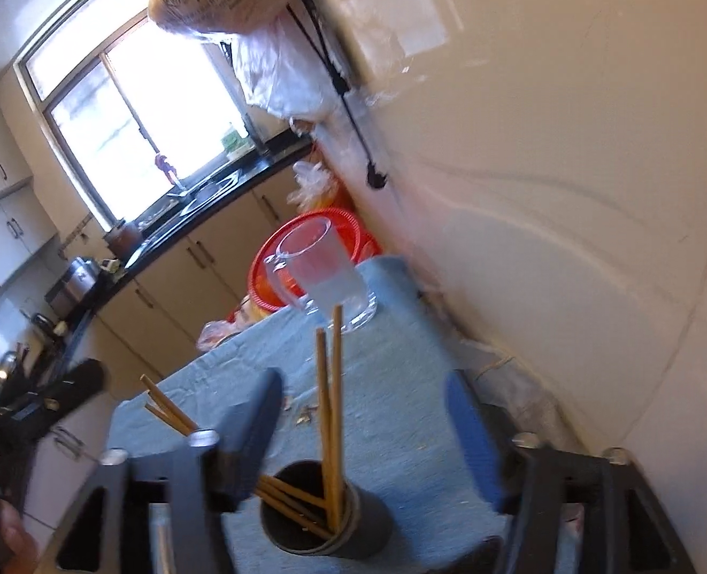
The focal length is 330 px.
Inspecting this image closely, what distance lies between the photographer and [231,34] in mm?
376

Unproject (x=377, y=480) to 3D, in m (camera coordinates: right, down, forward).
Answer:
(0.023, 0.197, 0.292)

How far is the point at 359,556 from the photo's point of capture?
0.736 ft

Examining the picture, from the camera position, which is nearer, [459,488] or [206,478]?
[206,478]

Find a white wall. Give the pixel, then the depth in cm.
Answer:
(584, 187), 17.2 cm

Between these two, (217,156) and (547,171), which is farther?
(217,156)

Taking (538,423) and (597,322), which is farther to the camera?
(538,423)

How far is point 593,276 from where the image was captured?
0.685 feet

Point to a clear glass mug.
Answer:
(328, 272)

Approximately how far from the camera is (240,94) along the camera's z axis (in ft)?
5.067

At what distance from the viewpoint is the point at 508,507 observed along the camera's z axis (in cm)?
5.9

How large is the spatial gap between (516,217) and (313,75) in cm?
44.0

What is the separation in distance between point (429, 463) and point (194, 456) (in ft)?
0.914

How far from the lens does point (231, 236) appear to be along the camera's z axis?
1.413 meters

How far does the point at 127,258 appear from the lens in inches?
62.77

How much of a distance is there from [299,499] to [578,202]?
31.8cm

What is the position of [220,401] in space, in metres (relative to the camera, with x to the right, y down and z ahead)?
(-0.218, 0.185, 0.481)

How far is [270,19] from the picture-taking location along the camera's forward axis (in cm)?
37.3

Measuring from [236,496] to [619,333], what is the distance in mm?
282
